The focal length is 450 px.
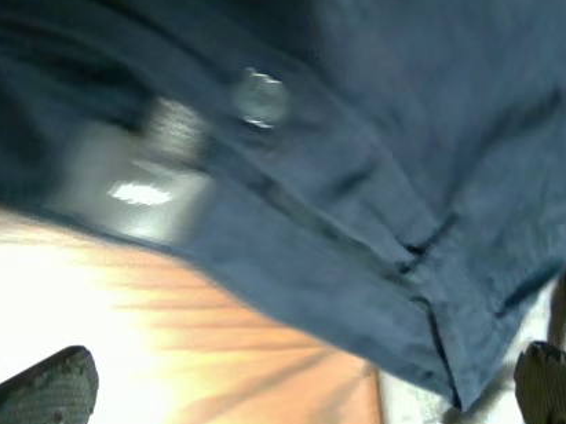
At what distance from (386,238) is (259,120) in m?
0.092

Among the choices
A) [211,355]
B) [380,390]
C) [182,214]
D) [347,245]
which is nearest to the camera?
[182,214]

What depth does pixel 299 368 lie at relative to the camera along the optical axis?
216 millimetres

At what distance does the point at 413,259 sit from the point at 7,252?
0.594 feet

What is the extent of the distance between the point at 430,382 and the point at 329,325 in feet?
0.303

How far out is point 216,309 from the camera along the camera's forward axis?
0.599 feet

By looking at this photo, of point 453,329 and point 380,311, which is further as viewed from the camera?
point 453,329

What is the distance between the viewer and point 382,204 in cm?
21.3

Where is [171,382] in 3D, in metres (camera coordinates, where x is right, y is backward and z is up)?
(-0.044, -0.179, -0.067)

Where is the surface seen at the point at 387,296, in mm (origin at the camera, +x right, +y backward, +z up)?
(56, -235, -45)

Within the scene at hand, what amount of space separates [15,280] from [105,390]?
53 millimetres

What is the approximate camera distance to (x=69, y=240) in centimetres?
14.6

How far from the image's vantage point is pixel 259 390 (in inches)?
8.07

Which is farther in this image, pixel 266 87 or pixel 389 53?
pixel 389 53

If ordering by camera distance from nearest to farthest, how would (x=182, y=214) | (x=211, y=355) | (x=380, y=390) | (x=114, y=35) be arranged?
(x=114, y=35), (x=182, y=214), (x=211, y=355), (x=380, y=390)

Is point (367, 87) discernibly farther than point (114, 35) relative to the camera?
Yes

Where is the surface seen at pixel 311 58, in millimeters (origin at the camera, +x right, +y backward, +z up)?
(12, -176, 61)

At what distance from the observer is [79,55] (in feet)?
0.439

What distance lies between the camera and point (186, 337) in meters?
0.178

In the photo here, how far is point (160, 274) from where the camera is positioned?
0.544 ft

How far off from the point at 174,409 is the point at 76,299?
0.211 feet

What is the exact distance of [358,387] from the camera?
0.245m

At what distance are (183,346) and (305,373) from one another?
0.069 metres
